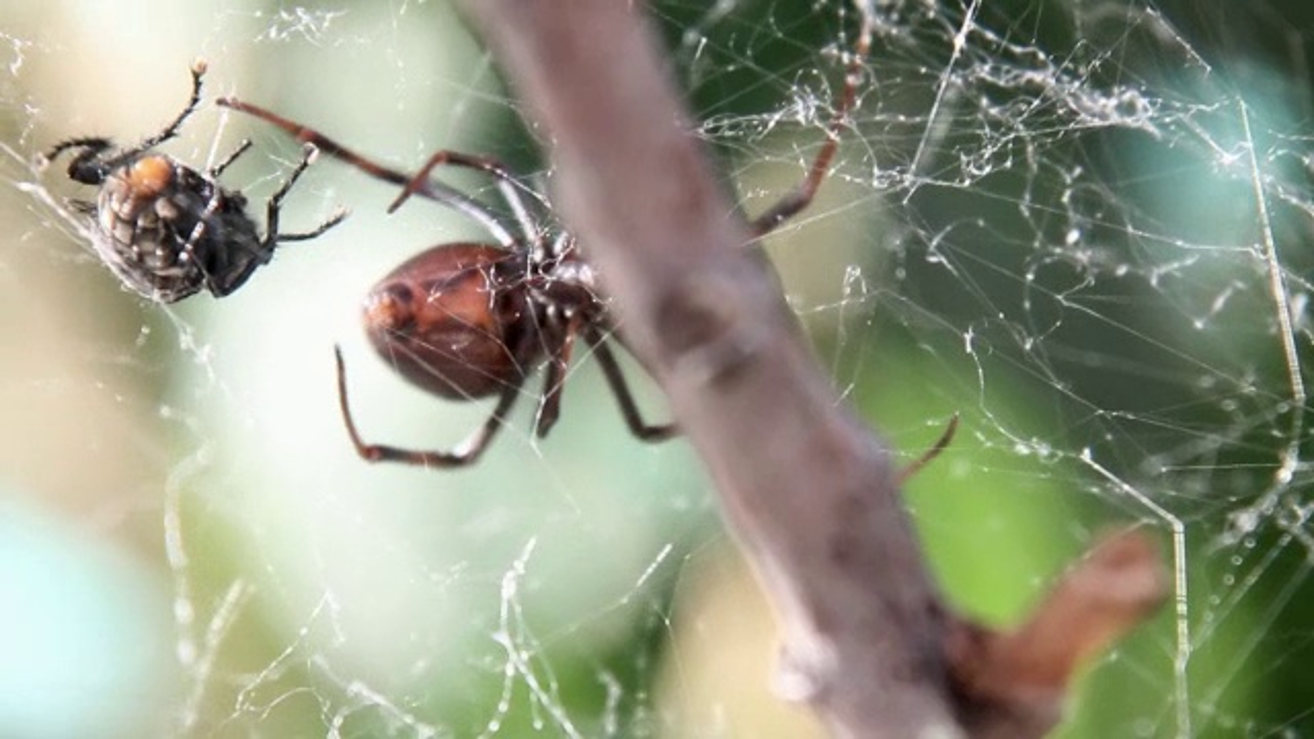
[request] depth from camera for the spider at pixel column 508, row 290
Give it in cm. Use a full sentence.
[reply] The depth of the spider at pixel column 508, row 290 is 9.4 cm.
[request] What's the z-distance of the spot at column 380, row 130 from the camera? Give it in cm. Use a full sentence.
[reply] The camera is separated from the spot at column 380, row 130 by 10.3 cm.
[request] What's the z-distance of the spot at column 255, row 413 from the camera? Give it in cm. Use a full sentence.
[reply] Seen from the camera, the spot at column 255, row 413 lies at a depth of 10.4 cm.
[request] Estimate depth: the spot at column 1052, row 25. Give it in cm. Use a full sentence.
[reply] The spot at column 1052, row 25 sits 10.0 cm from the camera.
